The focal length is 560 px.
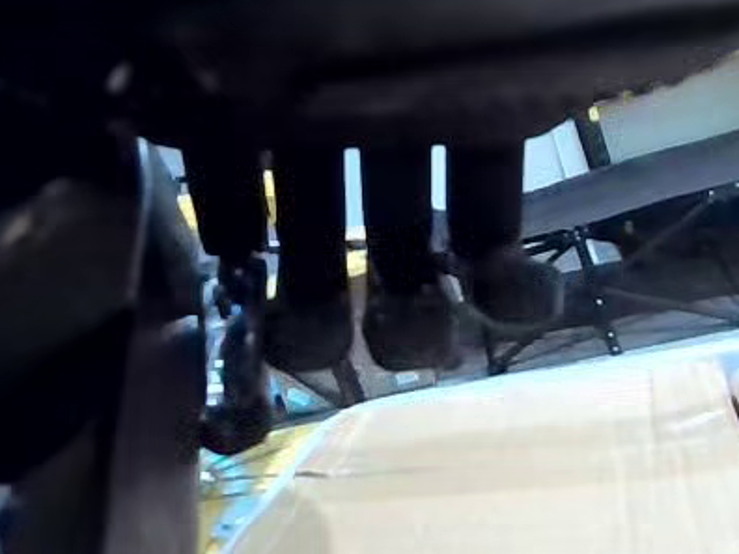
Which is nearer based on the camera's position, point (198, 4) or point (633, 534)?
point (198, 4)

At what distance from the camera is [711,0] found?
0.062 m

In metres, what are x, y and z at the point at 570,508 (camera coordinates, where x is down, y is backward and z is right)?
(0.098, -0.254, 0.083)

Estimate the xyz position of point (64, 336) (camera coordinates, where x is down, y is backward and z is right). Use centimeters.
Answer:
(0.7, -6.5, -3.7)

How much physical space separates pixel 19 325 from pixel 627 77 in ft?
0.250

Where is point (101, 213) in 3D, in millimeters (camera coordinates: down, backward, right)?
(-7, -63, -31)

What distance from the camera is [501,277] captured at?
0.100 m

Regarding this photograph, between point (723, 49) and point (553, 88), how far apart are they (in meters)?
0.020

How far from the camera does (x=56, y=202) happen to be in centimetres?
5.9

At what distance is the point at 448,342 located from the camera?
99 millimetres

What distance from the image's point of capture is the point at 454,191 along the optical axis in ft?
0.305

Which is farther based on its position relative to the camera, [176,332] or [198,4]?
[176,332]

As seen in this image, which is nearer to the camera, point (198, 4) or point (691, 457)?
point (198, 4)

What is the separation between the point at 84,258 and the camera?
0.063 m

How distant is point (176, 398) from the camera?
0.257 ft

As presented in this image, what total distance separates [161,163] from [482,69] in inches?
1.65

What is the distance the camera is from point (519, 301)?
0.099m

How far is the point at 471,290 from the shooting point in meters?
0.101

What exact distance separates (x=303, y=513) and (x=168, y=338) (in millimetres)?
258

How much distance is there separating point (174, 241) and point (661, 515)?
23.0 centimetres

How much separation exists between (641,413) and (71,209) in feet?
0.992

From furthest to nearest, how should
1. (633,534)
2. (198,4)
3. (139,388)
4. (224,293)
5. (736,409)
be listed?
1. (736,409)
2. (633,534)
3. (224,293)
4. (139,388)
5. (198,4)

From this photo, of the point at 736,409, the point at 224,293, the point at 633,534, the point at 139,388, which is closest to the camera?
the point at 139,388
